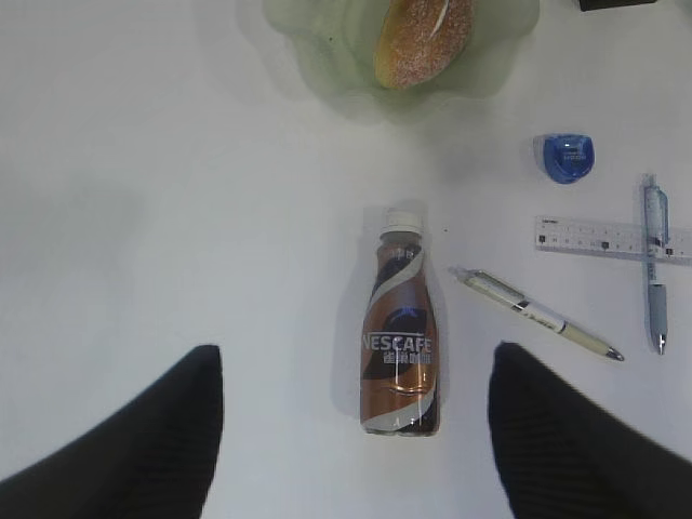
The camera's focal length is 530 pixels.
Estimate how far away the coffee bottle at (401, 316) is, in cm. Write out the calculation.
Physical size ≈ 16.3 cm
Endpoints: (399, 434), (403, 211)
Size in the image = sqrt((403 - 399)^2 + (434 - 211)^2) = 223 px
Distance from the camera = focal length * physical size / size in the image = 530 * 16.3 / 223 = 38.7 cm
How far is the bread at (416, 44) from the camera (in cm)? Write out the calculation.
Physical size ≈ 7.0 cm
Endpoints: (378, 44), (465, 44)
Size in the image = 465 - 378 = 87 px
Distance from the camera = focal length * physical size / size in the image = 530 * 7.0 / 87 = 42.6 cm
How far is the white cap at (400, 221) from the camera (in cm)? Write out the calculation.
Physical size ≈ 3.0 cm
Endpoints: (384, 220), (422, 223)
Size in the image = sqrt((422 - 384)^2 + (223 - 220)^2) = 38 px
Distance from the camera = focal length * physical size / size in the image = 530 * 3.0 / 38 = 41.8 cm
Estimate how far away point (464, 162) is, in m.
0.456
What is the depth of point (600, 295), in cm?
43.8
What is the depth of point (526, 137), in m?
0.461
